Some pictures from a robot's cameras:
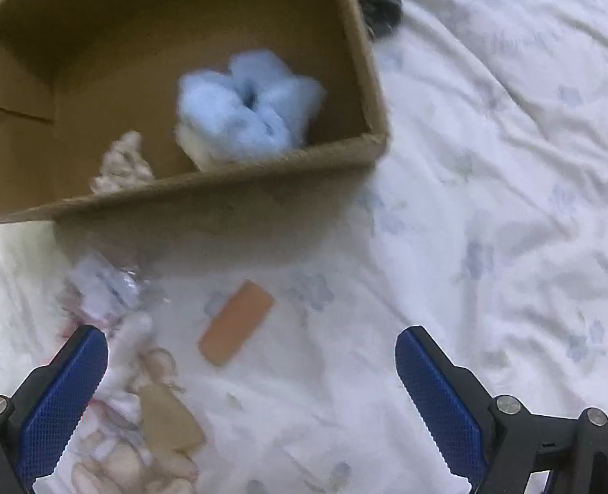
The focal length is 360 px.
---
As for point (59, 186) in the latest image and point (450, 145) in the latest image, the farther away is point (59, 186) in the latest image.
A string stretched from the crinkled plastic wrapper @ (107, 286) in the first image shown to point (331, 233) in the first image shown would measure 6 inches.
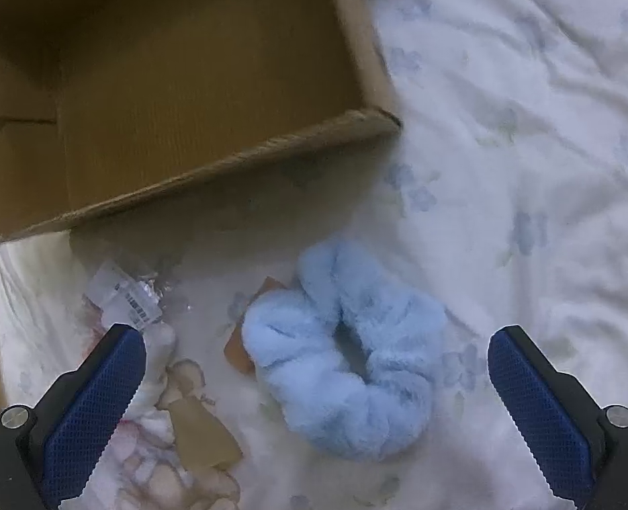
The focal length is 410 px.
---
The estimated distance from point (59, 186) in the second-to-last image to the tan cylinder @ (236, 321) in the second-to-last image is 8 inches.
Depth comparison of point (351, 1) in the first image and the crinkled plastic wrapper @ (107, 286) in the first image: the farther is the crinkled plastic wrapper @ (107, 286) in the first image.
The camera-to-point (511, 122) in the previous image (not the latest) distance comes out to 8 inches.
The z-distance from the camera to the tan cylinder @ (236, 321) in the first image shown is 8 inches.
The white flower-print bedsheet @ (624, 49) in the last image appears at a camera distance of 6 inches.
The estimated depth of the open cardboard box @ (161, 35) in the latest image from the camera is 10 inches.
